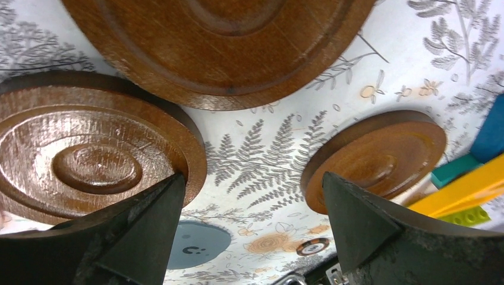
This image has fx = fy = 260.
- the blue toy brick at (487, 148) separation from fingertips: 19.1 centimeters.
